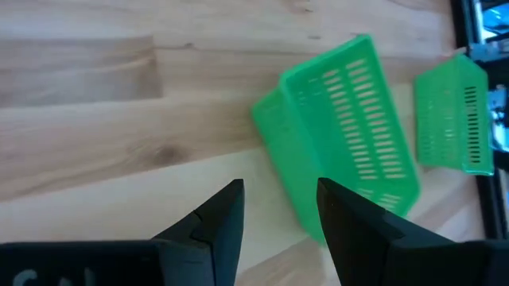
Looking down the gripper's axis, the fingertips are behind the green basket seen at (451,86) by 235 mm.
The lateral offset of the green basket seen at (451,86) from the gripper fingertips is 236 mm to the right.
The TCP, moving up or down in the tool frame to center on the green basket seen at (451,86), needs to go 16 mm up.
